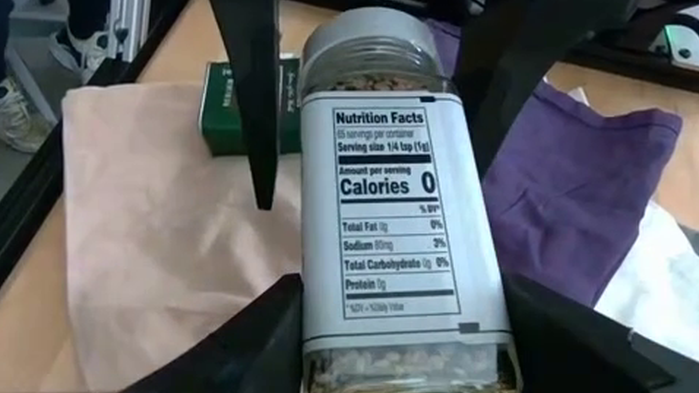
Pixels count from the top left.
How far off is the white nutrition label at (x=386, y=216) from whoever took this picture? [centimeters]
About 9.7 cm.
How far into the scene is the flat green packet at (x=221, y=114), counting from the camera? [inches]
About 11.4 in.
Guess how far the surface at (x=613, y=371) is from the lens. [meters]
About 0.063 m.
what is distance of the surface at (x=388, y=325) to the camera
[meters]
About 0.087 m.
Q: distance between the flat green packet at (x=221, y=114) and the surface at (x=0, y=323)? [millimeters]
About 165 mm.
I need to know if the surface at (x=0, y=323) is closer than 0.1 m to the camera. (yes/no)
No.
